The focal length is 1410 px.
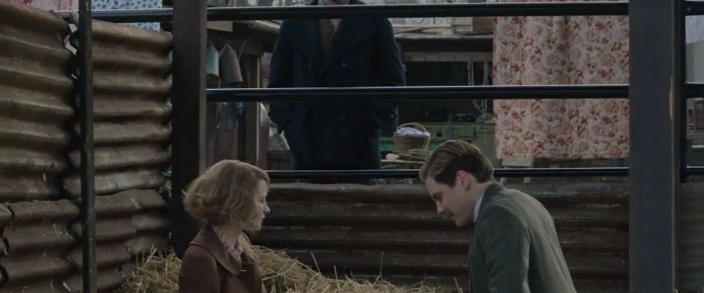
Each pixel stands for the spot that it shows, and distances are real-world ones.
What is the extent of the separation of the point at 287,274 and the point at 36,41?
1633 millimetres

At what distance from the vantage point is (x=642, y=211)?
3467 mm

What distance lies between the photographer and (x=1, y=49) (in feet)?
15.9

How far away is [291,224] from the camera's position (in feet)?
21.4

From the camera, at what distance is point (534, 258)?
172 inches

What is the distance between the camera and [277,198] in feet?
21.3

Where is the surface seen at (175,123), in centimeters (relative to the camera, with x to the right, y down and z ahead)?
(-79, -10, 646)

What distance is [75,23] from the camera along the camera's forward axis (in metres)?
5.65

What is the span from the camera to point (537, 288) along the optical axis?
4.35 m

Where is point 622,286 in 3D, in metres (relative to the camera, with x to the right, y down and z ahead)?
(1.20, 0.63, 6.18)

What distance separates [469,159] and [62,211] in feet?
5.36

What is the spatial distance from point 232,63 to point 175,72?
9.50 meters

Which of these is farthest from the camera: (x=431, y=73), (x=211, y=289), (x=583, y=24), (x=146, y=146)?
(x=431, y=73)

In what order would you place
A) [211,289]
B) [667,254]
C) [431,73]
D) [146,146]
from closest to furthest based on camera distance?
[667,254] → [211,289] → [146,146] → [431,73]

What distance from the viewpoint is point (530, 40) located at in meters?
11.2

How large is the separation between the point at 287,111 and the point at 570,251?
1.63 meters

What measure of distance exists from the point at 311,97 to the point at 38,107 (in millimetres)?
1568

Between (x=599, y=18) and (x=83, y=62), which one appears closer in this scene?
(x=83, y=62)

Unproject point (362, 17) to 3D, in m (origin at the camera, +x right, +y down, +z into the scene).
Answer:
(0.05, -0.59, 6.41)

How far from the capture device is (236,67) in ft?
51.7

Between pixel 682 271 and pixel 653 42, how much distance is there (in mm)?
2829

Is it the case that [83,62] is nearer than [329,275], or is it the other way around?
[83,62]

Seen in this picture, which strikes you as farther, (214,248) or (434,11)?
(434,11)
